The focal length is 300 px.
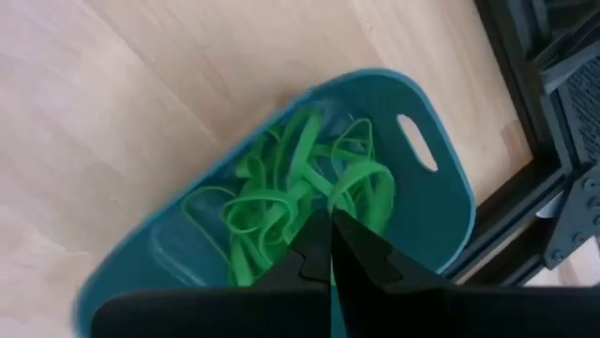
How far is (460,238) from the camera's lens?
145mm

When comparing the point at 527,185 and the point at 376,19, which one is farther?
the point at 527,185

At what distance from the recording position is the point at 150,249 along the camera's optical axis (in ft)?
0.54

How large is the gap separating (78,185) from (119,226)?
0.094ft

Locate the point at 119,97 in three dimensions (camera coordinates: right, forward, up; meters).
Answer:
(-0.086, 0.142, 0.034)

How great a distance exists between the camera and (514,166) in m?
0.22

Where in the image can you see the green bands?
(300, 192)

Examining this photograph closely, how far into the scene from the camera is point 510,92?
0.20 m

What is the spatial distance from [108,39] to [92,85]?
0.072ft

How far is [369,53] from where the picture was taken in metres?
0.17

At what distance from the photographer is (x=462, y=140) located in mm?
200

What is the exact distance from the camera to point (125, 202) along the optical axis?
158 millimetres

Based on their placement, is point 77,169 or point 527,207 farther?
point 527,207

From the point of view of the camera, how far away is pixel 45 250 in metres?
0.15

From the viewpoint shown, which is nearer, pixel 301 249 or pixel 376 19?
pixel 301 249

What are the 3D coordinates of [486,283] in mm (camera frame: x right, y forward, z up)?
(140, 232, -86)

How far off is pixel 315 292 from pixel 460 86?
19.1cm

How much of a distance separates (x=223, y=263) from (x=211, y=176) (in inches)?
1.99
